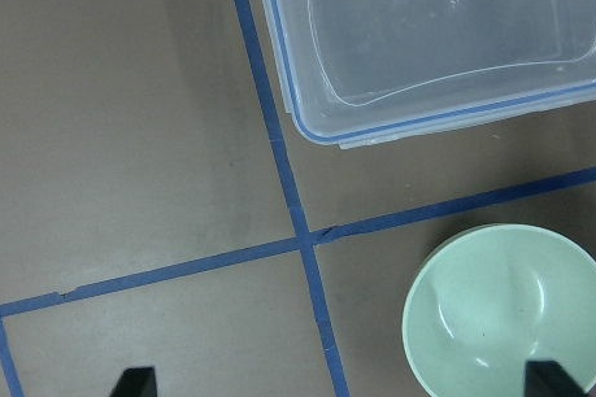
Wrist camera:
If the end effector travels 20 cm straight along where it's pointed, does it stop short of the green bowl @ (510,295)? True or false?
true
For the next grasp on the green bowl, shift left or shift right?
right
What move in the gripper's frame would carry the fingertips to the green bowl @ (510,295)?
14.5 cm right, 7.0 cm down, 27.0 cm forward
